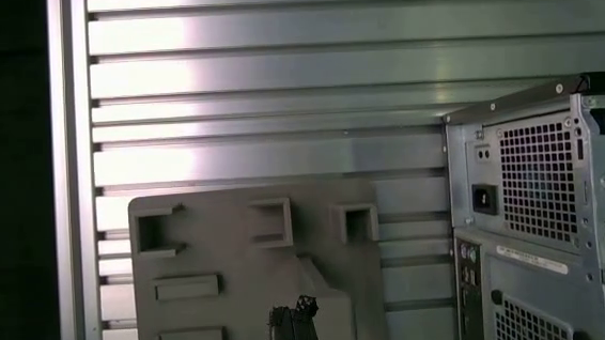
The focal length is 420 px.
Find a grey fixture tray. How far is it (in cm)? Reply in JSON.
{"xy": [220, 257], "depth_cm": 37.0}
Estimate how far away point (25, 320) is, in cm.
116.0
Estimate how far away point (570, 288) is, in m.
0.23
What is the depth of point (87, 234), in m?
0.38
